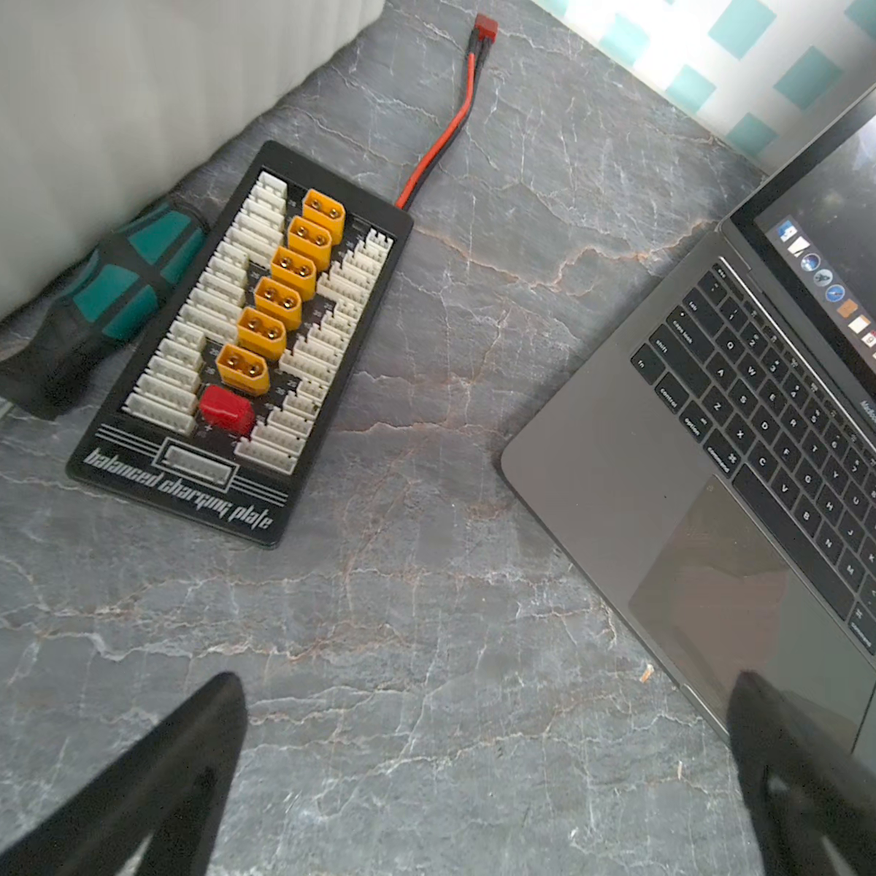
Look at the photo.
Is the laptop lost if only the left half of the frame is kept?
Yes

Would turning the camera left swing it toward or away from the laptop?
Away from

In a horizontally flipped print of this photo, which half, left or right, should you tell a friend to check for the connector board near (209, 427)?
Right

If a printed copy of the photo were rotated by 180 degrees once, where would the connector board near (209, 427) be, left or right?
Right

